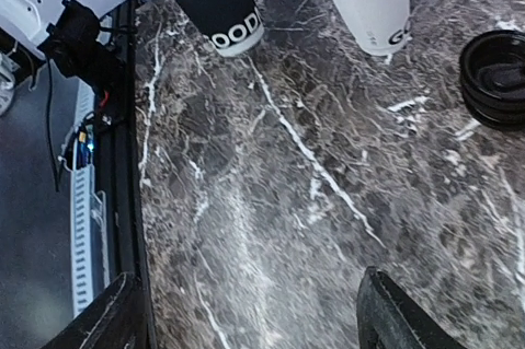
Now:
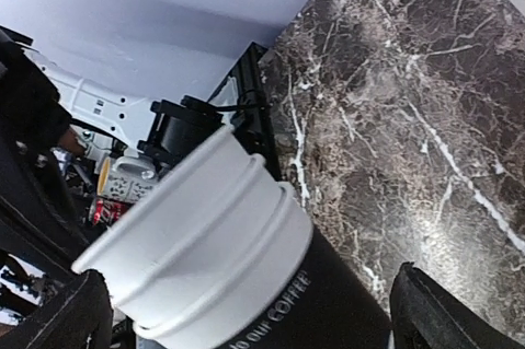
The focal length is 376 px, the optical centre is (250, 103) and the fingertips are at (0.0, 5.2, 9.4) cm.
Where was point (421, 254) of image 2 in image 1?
[235, 153]
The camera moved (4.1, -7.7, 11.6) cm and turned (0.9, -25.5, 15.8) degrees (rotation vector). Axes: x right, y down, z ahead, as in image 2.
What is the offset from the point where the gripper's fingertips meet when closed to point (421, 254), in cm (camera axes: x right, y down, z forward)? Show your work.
Same point in image 1: (235, 153)
Lens distortion: too large to triangulate
Depth by eye ≈ 25.2 cm
Right of the camera ≈ 13.1 cm
Down from the camera ≈ 11.5 cm
From the fingertips = (right, down, depth) − fingertips = (13.1, 11.5, 25.2) − (0.0, 5.2, 9.4) = (13.1, 6.3, 15.8) cm
Would the fingertips close on that exact spot? no
